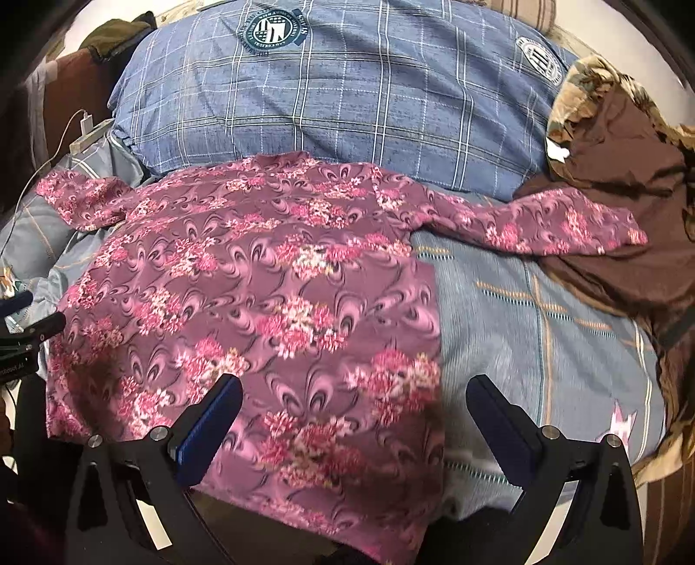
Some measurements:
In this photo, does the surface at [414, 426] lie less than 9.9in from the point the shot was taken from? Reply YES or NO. YES
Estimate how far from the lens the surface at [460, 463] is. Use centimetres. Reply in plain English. The surface at [460, 463] appears at a camera distance of 14.4cm.
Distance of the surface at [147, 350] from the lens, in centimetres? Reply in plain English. The surface at [147, 350] sits 17.5cm from the camera.
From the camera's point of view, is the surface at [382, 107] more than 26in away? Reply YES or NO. NO
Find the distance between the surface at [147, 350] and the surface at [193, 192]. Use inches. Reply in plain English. The 3D distance between the surface at [147, 350] and the surface at [193, 192] comes to 8.8in.
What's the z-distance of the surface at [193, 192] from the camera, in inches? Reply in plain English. In camera coordinates, the surface at [193, 192] has a depth of 11.6in.
